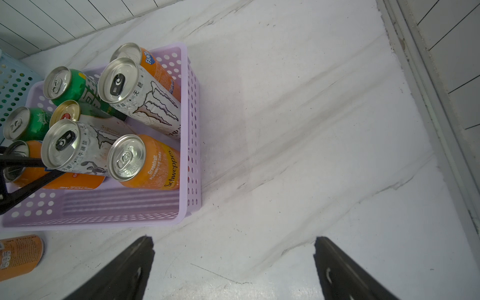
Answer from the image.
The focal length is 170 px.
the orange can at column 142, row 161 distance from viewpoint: 0.196 m
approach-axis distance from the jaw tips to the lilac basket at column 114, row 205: 0.179 m
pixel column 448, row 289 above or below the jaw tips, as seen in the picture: below
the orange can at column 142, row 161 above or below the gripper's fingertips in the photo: above
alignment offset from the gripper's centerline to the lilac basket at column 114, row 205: left by 0.231 m / down by 0.145 m
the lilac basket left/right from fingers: left by 0.231 m
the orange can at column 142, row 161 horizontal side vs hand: left
